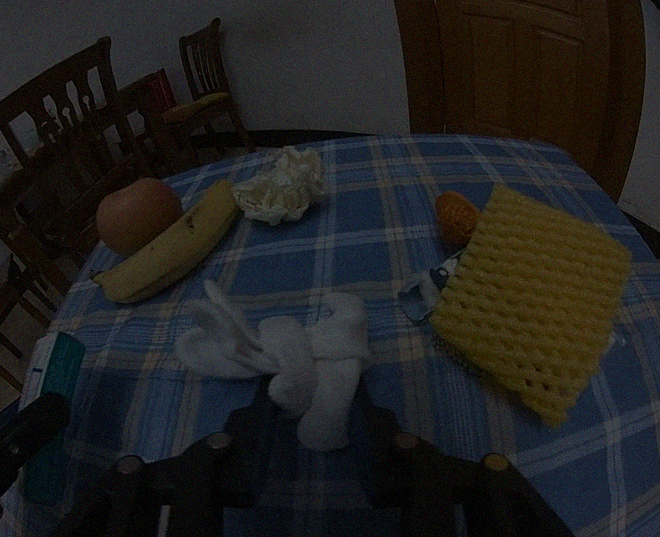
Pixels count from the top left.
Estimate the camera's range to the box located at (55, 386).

8.9 cm

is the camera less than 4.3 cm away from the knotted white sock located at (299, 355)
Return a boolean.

false

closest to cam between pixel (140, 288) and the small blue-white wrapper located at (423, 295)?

the small blue-white wrapper located at (423, 295)

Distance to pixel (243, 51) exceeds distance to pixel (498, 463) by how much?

125.6 cm

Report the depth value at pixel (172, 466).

6.2 cm

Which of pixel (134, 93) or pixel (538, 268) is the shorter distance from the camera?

pixel (538, 268)

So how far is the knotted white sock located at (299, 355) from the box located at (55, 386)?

11.9 cm

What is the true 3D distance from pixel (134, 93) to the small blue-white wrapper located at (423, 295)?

127.8 cm

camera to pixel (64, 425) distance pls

8.2 cm

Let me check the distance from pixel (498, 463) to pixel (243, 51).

184.5 cm

